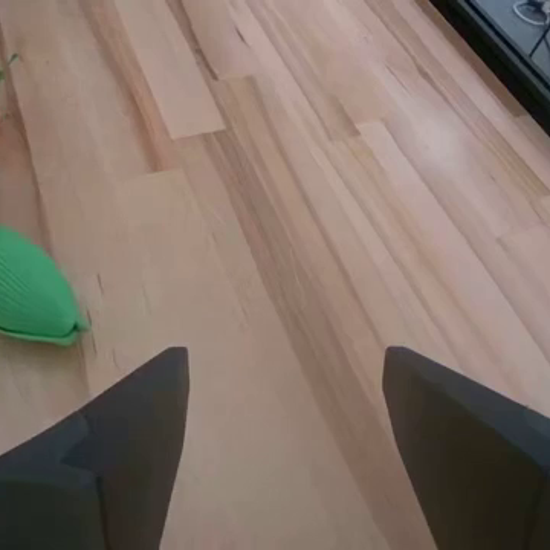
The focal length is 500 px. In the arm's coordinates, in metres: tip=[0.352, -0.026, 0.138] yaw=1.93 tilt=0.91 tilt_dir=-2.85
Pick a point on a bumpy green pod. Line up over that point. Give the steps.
Bumpy green pod: pixel (0, 280)
Spot straight below the gripper: (239, 480)
Error right in the image ≈ -0.118 m
Error up in the image ≈ 0.082 m
Image right, in the arm's axes = (cos(yaw), sin(yaw)) = (cos(1.93), sin(1.93)) = (-0.352, 0.936)
Image up, in the arm's axes = (-sin(yaw), cos(yaw)) = (-0.936, -0.352)
Move = error right × image right + error up × image up = -0.118 × (-0.352, 0.936) + 0.082 × (-0.936, -0.352) = (-0.035, -0.139) m
New position = tip + move = (0.352, -0.026) + (-0.035, -0.139) = (0.317, -0.165) m
Distance to move = √((-0.035)² + (-0.139)²) = 0.143 m
Lined up to begin with (within 0.02 m)? 0.143 ≥ 0.02, so no
